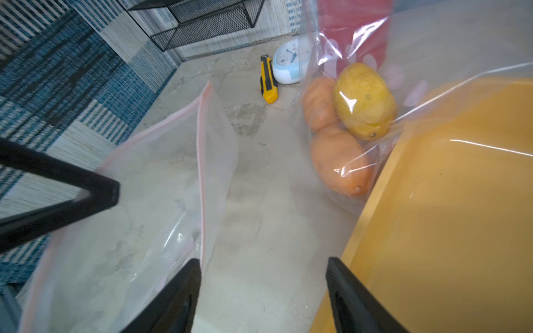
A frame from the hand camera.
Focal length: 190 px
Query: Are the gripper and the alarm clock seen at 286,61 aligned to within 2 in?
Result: No
